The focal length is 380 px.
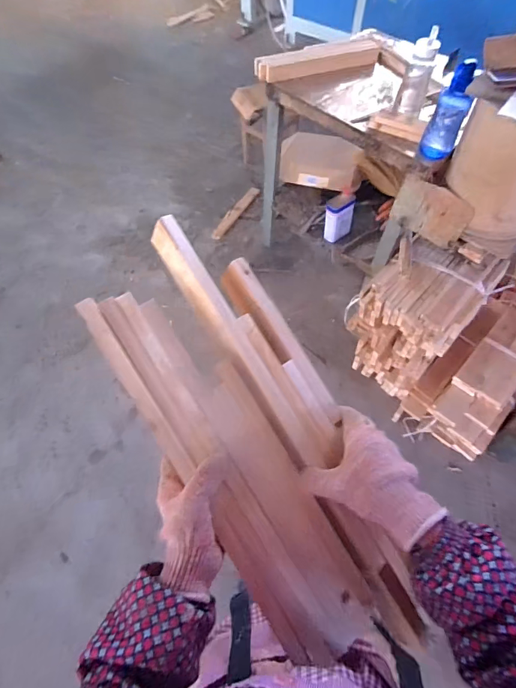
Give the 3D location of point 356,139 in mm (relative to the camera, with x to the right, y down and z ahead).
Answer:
(306, -637, 1171)

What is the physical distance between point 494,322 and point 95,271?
171.6cm

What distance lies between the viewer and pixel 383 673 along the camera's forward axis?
0.457 meters

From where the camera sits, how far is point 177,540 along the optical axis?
1.223ft

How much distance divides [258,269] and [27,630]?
1593mm

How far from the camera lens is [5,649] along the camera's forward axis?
1.100 meters

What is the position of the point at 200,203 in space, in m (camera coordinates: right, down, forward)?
(-0.302, -0.739, 1.982)

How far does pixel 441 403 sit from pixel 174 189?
5.446ft

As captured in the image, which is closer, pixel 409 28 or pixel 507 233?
pixel 507 233

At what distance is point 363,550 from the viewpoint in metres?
0.425

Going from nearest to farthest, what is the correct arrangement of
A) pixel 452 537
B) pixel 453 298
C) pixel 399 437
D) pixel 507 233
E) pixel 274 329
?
pixel 452 537
pixel 274 329
pixel 507 233
pixel 453 298
pixel 399 437

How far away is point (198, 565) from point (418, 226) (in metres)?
1.164

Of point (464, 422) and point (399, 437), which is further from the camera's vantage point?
point (399, 437)

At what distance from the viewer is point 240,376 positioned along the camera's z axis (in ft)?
1.407

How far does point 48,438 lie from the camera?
1428mm

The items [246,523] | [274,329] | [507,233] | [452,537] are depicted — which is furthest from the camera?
[507,233]

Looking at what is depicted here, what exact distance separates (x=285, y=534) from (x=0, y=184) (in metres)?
2.414

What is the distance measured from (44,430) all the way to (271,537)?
133.6 centimetres

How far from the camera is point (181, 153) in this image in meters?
2.181

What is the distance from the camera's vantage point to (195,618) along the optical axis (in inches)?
13.52

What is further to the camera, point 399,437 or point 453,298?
point 399,437

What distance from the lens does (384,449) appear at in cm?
40.2

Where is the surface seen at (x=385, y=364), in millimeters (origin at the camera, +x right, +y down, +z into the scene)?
(476, 77, 1400)
